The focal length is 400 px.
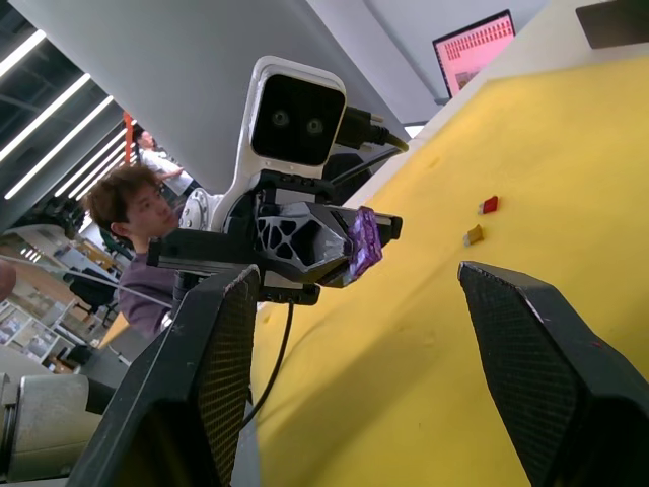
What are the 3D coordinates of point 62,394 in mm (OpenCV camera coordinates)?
(-201, 120, 306)

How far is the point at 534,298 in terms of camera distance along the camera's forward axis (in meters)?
0.073

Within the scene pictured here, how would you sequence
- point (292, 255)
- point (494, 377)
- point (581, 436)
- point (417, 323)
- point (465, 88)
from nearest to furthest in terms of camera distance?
1. point (581, 436)
2. point (494, 377)
3. point (292, 255)
4. point (417, 323)
5. point (465, 88)

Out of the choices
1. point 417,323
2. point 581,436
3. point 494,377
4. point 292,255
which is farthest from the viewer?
point 417,323

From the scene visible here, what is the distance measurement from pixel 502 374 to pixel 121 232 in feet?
3.630

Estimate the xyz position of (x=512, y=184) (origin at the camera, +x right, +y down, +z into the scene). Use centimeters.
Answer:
(18.2, -5.2, 37.9)

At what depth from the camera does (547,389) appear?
6.6cm

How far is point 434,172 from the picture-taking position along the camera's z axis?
53.3 centimetres

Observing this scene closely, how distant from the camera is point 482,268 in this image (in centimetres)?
9.4

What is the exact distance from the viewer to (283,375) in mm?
429

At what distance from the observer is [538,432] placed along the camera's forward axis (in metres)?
0.068

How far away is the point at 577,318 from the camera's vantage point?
6.9cm

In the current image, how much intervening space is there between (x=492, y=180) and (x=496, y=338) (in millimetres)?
361

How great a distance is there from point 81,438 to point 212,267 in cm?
22.6

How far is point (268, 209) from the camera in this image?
0.611ft

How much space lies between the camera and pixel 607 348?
6.3cm

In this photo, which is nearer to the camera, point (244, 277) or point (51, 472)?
point (244, 277)

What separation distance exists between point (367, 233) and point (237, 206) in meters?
0.120

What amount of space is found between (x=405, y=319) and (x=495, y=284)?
0.274m

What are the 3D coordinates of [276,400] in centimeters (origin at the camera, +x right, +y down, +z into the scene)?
(-4.7, 16.5, 40.7)

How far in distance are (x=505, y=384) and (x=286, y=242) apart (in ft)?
0.307

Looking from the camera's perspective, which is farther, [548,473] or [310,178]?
[310,178]

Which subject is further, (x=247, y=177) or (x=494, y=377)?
(x=247, y=177)
